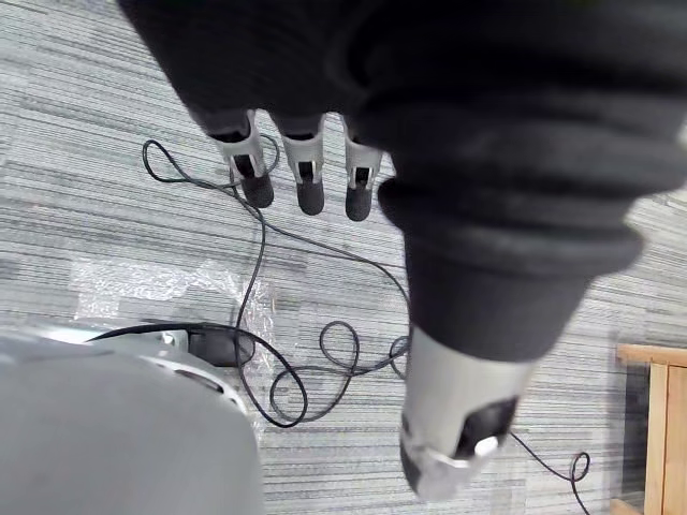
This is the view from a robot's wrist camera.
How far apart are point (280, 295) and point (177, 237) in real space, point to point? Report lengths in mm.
~208 millimeters

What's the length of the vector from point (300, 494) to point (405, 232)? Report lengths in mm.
~700 millimeters

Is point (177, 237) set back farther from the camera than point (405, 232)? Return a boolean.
true

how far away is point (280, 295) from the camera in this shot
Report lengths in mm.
~623 millimeters

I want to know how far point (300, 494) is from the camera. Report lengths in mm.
~605 millimeters

